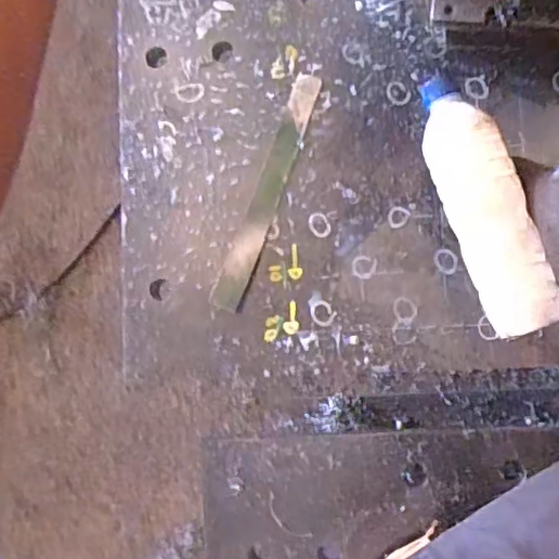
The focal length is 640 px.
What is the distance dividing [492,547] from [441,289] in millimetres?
327

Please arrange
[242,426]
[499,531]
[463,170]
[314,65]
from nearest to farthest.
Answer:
[499,531] < [463,170] < [314,65] < [242,426]

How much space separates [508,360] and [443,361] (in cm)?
6.8

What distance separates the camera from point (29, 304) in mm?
1624

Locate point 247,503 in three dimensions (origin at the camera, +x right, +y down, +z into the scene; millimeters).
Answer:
(-32, 240, 697)

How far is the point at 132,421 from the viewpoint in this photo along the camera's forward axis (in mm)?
1550

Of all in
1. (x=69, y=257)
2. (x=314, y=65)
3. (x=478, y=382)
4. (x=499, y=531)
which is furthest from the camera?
(x=69, y=257)

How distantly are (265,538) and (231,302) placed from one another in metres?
0.257

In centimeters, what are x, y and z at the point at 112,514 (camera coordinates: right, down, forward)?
(-38.0, 54.5, 155.5)

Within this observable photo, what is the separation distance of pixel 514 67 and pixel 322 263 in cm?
30.2

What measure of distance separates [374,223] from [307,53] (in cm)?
21.2

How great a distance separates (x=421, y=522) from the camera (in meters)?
0.651

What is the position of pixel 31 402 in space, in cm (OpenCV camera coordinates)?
(-57.5, 29.2, 161.5)

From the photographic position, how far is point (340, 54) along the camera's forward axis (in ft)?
2.387

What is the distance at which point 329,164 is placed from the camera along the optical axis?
71.5 cm

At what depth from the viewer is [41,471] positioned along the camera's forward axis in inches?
63.32

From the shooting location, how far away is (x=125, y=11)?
2.615 feet

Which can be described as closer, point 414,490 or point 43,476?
point 414,490

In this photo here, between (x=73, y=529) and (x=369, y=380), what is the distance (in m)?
1.149

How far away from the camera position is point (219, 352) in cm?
73.1

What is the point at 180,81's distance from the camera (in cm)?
77.3

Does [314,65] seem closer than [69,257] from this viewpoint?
Yes

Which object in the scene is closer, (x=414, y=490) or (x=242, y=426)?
(x=414, y=490)
